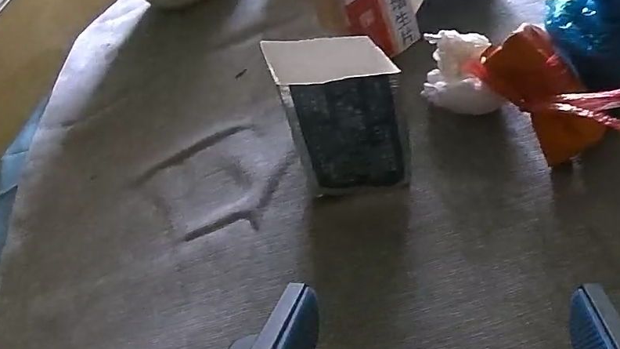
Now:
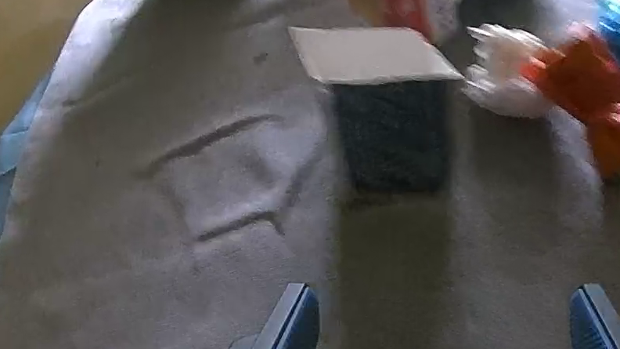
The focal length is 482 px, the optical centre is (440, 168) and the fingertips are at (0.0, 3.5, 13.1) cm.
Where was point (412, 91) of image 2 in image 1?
[366, 93]
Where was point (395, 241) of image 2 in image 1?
[360, 232]
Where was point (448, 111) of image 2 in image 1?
[403, 110]
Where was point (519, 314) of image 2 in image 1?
[476, 296]
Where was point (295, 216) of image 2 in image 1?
[270, 213]
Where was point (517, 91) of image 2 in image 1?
[467, 89]
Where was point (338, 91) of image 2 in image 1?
[297, 96]
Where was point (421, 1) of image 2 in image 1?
[382, 13]
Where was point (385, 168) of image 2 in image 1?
[347, 165]
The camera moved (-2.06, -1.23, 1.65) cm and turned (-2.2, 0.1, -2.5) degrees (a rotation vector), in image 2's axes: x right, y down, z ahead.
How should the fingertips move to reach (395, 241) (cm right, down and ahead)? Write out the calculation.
Match in image 1: (360, 232)
Lens distortion: small
Without the rotation = (360, 232) rotated by (2.2, -0.1, 2.5) degrees = (357, 210)
Shift in x = 357 - 395 = -38 px
Pixels from centre = 357 - 440 = -83 px
Depth = (focal length * move right - pixels from centre * move ahead) / shift = (482 * (-2.06) - (-83) * 1.65) / (-38) = (-992.92 - (-136.95)) / (-38) = -855.97 / (-38) = 22.5 cm
Right of the camera = (x - centre x) * depth / focal length = (395 - 440) * 22.5 / 482 = -2.1 cm
Down from the camera = (y - centre y) * depth / focal length = (241 - 168) * 22.5 / 482 = 3.4 cm
Offset = (right, down, depth) - fingertips = (-2.1, 3.4, 22.5) - (0.0, 3.5, 13.1) = (-2.1, -0.1, 9.4) cm
Between the fingers? no
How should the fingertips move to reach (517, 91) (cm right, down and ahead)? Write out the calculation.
Match in image 1: (467, 89)
Lens distortion: small
Without the rotation = (467, 89) rotated by (2.2, -0.1, 2.5) degrees = (470, 71)
Shift in x = 470 - 517 = -47 px
Pixels from centre = 470 - 440 = 30 px
Depth = (focal length * move right - pixels from centre * move ahead) / shift = (482 * (-2.06) - 30 * 1.65) / (-47) = (-992.92 - 49.5) / (-47) = -1042.42 / (-47) = 22.2 cm
Right of the camera = (x - centre x) * depth / focal length = (517 - 440) * 22.2 / 482 = 3.5 cm
Down from the camera = (y - centre y) * depth / focal length = (91 - 168) * 22.2 / 482 = -3.5 cm
Offset = (right, down, depth) - fingertips = (3.5, -3.5, 22.2) - (0.0, 3.5, 13.1) = (3.5, -7.0, 9.1) cm
Between the fingers? no
